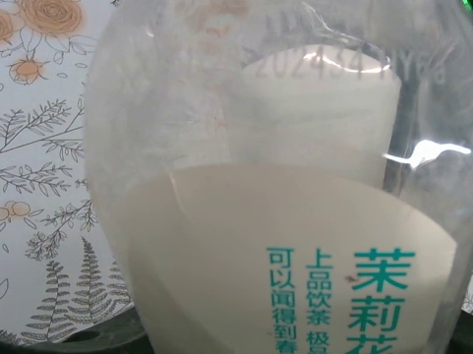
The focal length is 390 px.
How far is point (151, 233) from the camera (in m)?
0.06
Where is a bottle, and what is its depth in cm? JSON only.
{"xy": [296, 214], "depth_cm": 5.8}
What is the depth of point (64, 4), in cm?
28.8
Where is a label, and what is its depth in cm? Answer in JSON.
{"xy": [288, 285], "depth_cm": 6.4}
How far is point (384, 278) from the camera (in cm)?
6.3
